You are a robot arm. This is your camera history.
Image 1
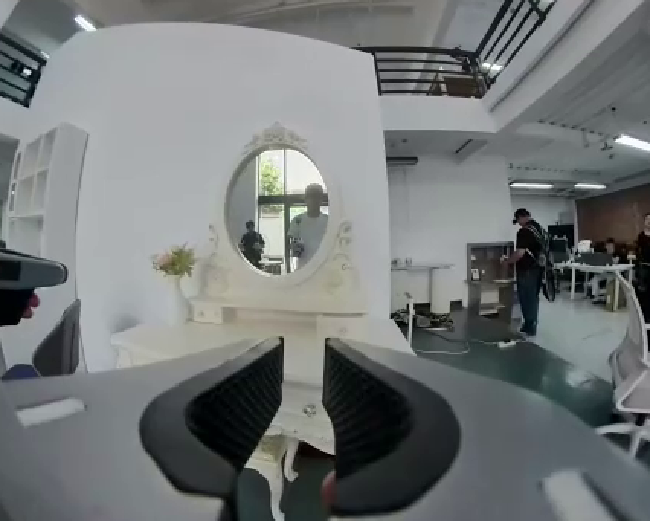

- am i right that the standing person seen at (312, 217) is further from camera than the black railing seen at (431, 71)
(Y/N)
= N
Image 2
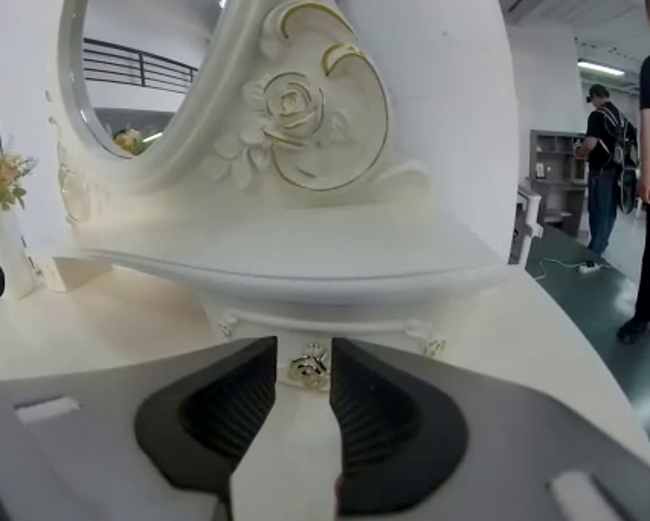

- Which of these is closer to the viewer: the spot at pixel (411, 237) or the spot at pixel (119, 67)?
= spot at pixel (411, 237)
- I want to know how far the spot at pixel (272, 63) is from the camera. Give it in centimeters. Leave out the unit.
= 17.8
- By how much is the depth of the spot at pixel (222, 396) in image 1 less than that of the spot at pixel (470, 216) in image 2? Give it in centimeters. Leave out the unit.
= 18.7
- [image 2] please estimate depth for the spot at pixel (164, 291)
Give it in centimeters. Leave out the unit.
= 31.1
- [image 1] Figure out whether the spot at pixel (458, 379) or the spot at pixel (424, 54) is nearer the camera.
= spot at pixel (458, 379)
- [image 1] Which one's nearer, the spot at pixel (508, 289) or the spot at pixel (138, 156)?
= spot at pixel (138, 156)
